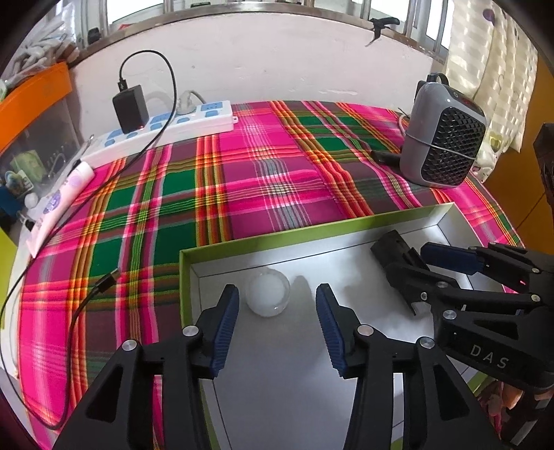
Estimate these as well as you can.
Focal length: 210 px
Camera-wise, the spot at pixel 170,224 or the shallow green-rimmed white cardboard box at 312,235, which is closer?
=> Going with the shallow green-rimmed white cardboard box at 312,235.
i need the depth for the spot at pixel 277,118
=> That's 29.9 centimeters.
Note to self: check how much farther the spot at pixel 138,234 is from the camera than the spot at pixel 322,350.
=> by 4.5 centimeters
What's the camera depth reading for the spot at pixel 388,298?
=> Looks like 13.6 centimeters.
How far into the scene is the spot at pixel 453,176, counting from the camera?
=> I'd say 18.9 centimeters.
